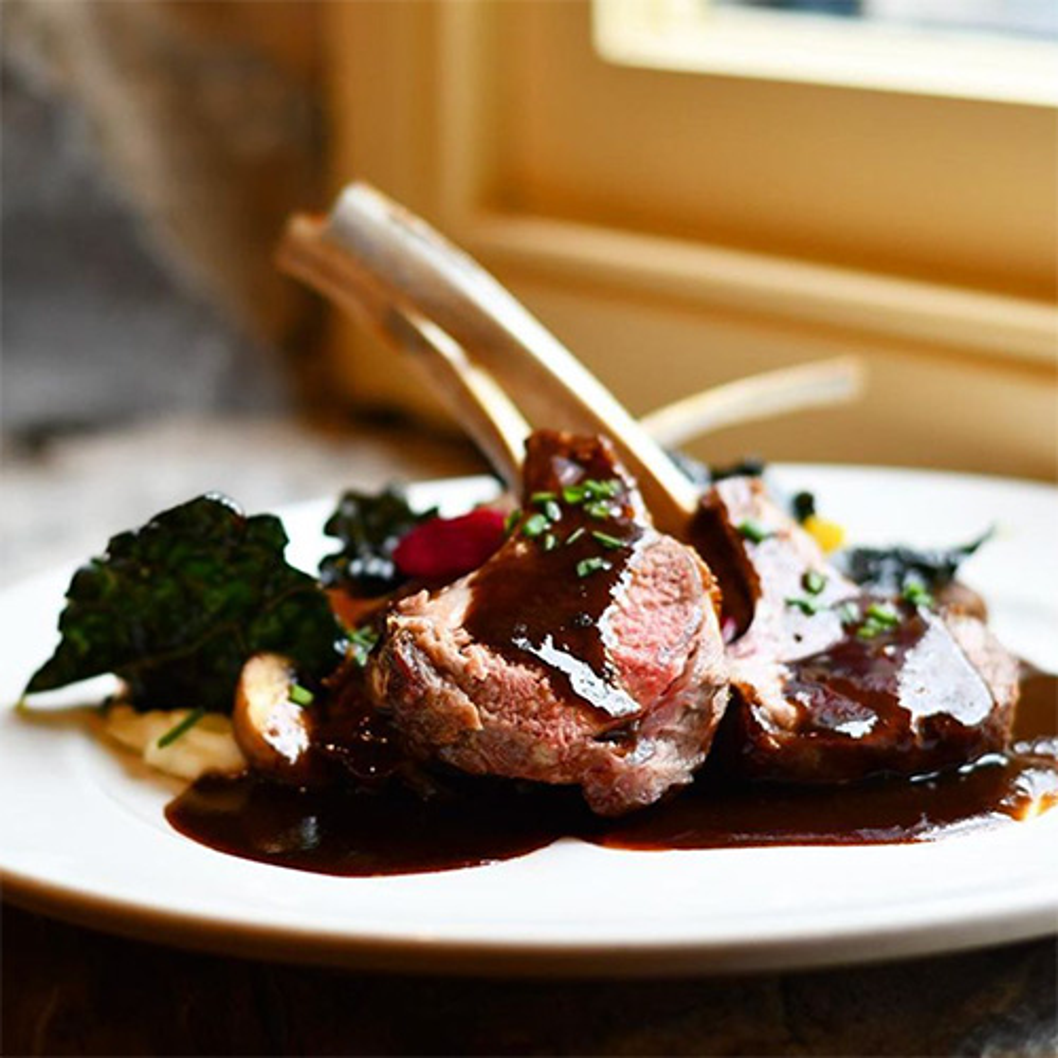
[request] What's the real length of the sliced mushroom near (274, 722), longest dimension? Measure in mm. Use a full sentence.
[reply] The true length of the sliced mushroom near (274, 722), not its pixel size, is 25 millimeters.
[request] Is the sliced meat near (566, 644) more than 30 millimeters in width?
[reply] Yes
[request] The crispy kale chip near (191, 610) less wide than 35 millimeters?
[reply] No
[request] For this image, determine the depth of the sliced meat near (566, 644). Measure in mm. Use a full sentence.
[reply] The camera sees the sliced meat near (566, 644) at a depth of 566 millimeters.
